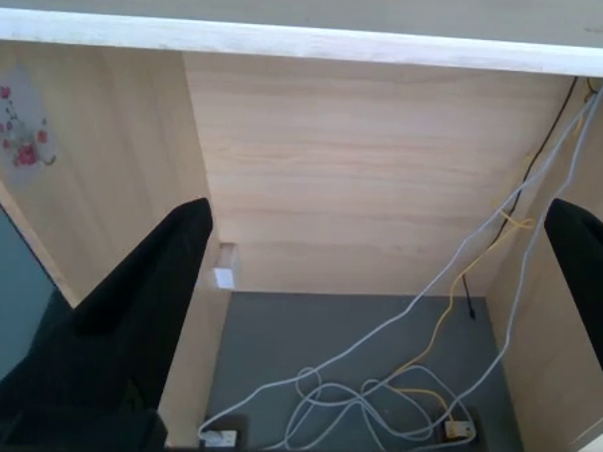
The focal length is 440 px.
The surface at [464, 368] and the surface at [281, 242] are 57.7 cm apart.
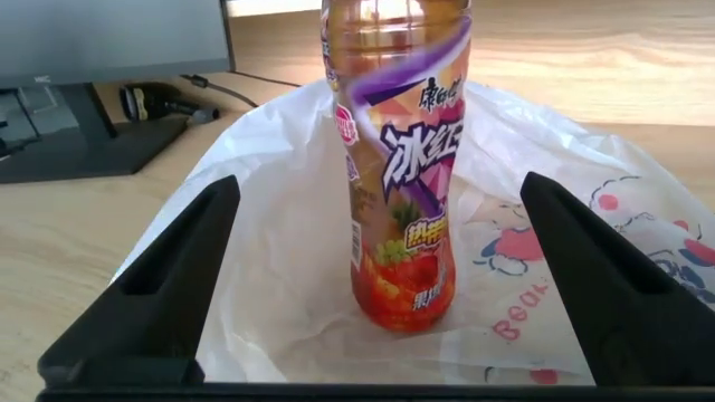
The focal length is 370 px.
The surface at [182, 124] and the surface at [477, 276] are 52.9 cm apart.
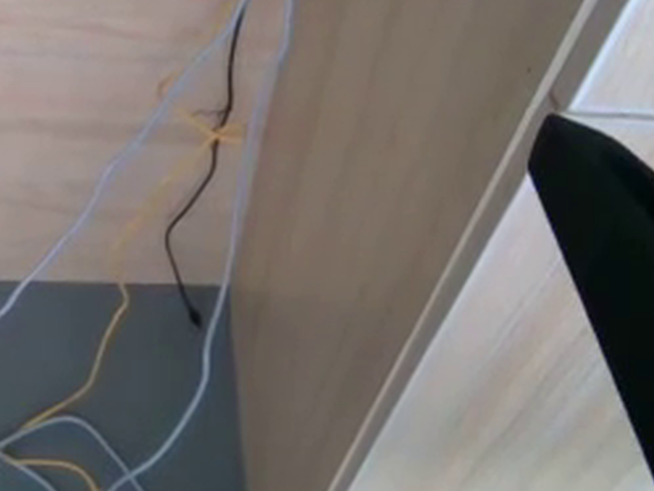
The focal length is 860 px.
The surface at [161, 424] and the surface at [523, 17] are 87.0 cm apart.
